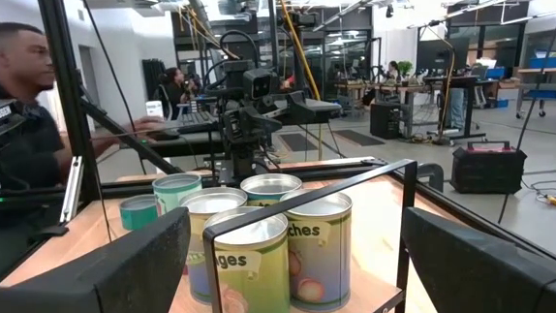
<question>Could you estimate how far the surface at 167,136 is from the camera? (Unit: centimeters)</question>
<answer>106.7 cm</answer>
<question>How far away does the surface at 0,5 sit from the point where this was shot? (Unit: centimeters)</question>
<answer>432.3 cm</answer>
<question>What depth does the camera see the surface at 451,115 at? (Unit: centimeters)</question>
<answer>448.5 cm</answer>
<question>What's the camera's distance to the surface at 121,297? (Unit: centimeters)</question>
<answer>6.3 cm</answer>
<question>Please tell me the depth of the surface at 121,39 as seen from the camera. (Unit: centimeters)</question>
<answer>478.6 cm</answer>
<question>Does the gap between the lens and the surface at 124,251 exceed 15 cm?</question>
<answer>No</answer>
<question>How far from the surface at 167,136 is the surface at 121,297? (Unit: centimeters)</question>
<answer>106.8 cm</answer>
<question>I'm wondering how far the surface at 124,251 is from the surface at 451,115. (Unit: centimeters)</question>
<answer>511.4 cm</answer>
